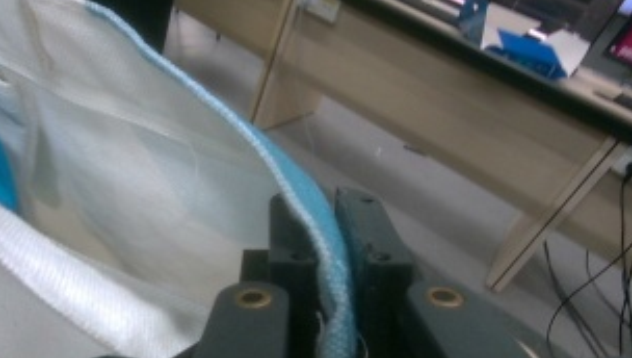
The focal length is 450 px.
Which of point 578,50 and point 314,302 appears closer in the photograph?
point 314,302

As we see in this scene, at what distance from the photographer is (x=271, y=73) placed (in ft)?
6.289

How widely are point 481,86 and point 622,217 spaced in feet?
2.006

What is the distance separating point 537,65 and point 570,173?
0.384 m

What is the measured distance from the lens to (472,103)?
1.602m

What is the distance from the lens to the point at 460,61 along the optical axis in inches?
59.95

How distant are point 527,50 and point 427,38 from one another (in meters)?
0.314

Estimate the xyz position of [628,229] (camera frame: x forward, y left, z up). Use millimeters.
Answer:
(1527, -1000, -165)

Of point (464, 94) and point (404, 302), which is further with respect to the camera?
point (464, 94)

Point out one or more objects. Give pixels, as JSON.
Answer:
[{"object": "tote bag", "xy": [150, 184]}]

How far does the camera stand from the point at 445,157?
171.6cm

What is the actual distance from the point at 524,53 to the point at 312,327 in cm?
149.9

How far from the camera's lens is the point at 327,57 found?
1807mm

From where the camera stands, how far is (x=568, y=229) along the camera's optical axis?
5.303 ft

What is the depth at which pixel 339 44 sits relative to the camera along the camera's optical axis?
176.2 centimetres

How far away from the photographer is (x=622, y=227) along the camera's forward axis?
5.033 ft

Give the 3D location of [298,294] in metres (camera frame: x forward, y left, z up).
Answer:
(0.079, 0.003, -0.020)

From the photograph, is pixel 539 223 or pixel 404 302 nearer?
pixel 404 302
